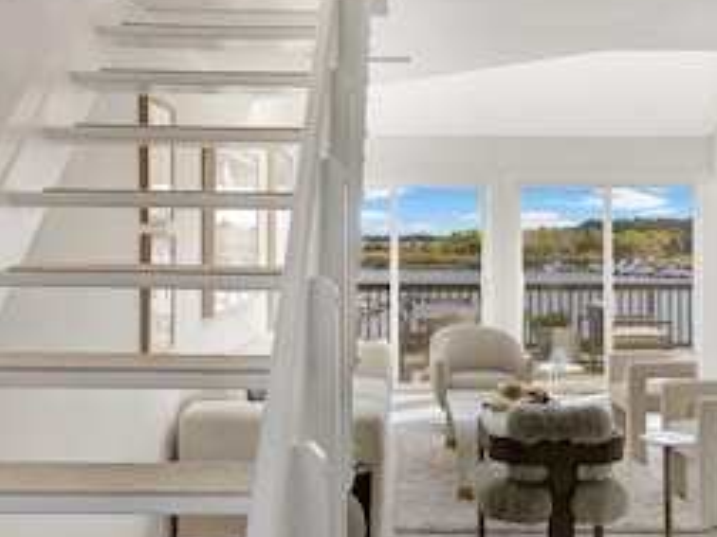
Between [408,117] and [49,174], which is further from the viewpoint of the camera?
[408,117]

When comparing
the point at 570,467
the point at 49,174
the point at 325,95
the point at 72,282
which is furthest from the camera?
the point at 570,467

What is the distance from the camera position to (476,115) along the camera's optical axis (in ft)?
29.8

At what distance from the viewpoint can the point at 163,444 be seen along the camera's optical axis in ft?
13.0

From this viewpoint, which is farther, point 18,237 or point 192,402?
point 192,402

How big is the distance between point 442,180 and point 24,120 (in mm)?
7131

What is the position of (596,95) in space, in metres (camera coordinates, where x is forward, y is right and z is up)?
(8.73, 2.18, 1.59)

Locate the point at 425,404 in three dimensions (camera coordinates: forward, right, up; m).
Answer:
(9.22, 0.65, -1.28)

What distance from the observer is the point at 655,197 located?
934 cm

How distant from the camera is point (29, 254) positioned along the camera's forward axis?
2.65 m

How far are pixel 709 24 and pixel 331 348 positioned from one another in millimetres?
3357

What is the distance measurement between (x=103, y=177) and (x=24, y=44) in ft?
2.49

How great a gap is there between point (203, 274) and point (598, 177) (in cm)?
765

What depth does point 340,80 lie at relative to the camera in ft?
6.15

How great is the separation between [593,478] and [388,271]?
17.9ft

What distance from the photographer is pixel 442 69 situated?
5.38m

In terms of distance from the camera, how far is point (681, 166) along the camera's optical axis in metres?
9.15

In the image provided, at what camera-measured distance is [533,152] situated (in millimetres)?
9277

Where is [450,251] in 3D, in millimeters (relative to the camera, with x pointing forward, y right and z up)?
(9558, 930, 175)

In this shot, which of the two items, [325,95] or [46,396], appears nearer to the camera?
[325,95]

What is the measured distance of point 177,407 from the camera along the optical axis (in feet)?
13.7

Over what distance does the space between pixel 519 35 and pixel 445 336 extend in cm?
439

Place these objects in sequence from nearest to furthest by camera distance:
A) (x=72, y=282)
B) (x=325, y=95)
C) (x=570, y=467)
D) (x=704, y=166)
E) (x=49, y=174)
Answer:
(x=325, y=95)
(x=72, y=282)
(x=49, y=174)
(x=570, y=467)
(x=704, y=166)
